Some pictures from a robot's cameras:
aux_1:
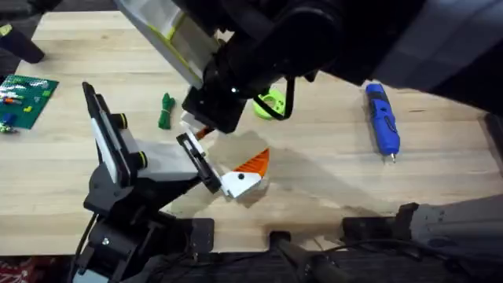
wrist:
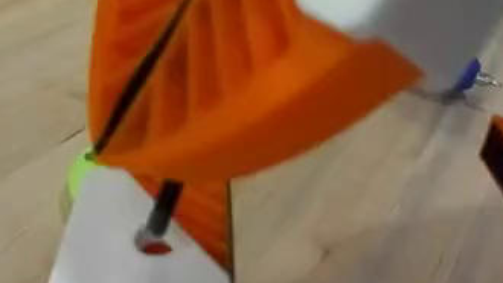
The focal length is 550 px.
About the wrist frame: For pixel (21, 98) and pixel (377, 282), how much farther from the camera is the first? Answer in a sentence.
Pixel (21, 98) is farther by 9.7 cm.

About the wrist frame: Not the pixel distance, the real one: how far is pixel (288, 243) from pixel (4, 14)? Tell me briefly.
roughly 38.4 cm

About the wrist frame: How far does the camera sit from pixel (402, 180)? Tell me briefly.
Depth: 42.3 cm.

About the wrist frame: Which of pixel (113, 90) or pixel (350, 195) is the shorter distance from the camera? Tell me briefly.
Pixel (113, 90), by the look of it.

